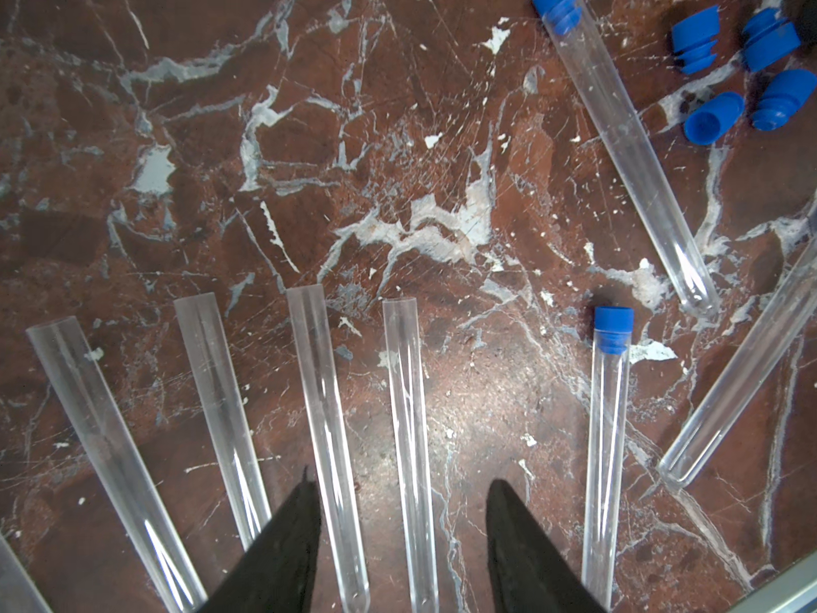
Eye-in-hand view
(1) In the direction the fingers point, how far is the loose stoppers ahead of the jaws in m? Answer in JSON.
Solution: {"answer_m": 0.106}
(2) How far left or right should I steer the arm to line up with the loose stoppers in m? Answer in JSON. Use signs: + is right.
Solution: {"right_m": 0.137}
(3) To line the tool tip up with the loose stoppers, do you move up or down in the image? Answer in JSON.
Solution: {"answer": "up"}
